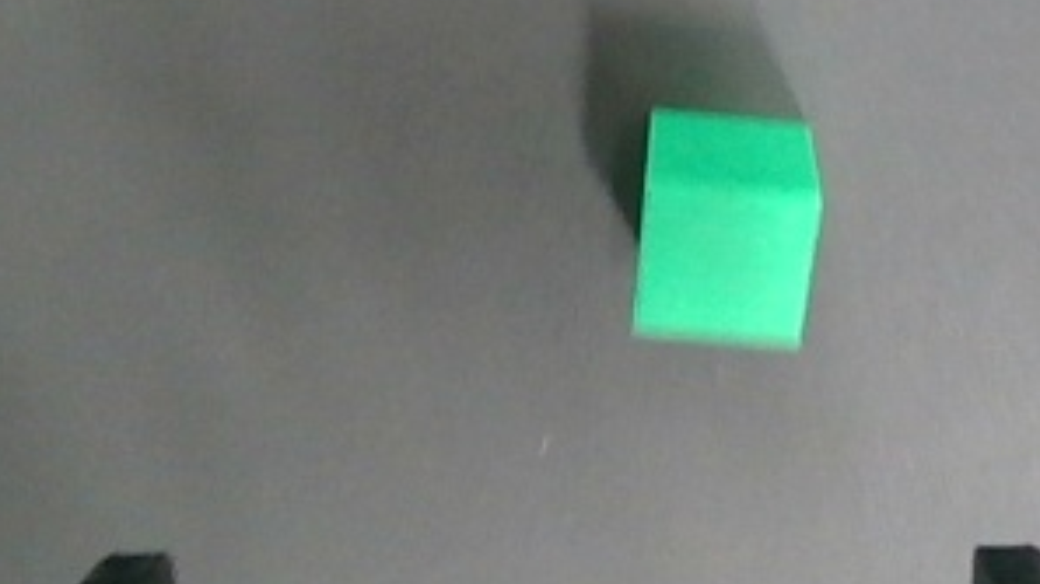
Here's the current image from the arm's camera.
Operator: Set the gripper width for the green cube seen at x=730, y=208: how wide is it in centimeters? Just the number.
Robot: 3.5
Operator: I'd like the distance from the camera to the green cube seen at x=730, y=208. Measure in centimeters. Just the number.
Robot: 27.0
